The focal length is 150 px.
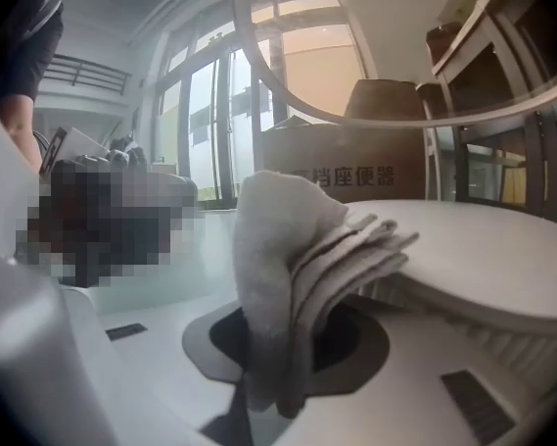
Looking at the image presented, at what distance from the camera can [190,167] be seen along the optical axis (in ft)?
6.464

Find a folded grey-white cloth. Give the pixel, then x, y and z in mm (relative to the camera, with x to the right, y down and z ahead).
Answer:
(294,257), at (8, 18, 78)

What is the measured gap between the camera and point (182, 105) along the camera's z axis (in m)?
1.804

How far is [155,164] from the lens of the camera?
167.4 cm

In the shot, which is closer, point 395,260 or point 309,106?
point 395,260

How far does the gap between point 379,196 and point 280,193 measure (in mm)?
570

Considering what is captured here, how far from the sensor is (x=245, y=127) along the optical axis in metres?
1.599

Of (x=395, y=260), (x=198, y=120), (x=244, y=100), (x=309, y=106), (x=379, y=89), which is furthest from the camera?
(x=198, y=120)

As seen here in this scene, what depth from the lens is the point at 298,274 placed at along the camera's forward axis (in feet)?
0.248

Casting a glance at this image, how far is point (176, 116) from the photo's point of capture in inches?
74.44

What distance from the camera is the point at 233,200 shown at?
1.795 metres

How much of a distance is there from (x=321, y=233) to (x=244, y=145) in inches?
74.36

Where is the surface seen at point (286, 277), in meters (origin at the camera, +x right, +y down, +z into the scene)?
(0.004, 0.028, 0.073)

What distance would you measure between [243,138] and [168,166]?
127.2 centimetres

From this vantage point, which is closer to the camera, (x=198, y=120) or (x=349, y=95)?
(x=349, y=95)

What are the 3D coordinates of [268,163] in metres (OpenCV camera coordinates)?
(-0.042, -0.248, 0.588)

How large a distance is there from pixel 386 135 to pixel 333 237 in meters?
0.608

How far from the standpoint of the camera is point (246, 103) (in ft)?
4.990
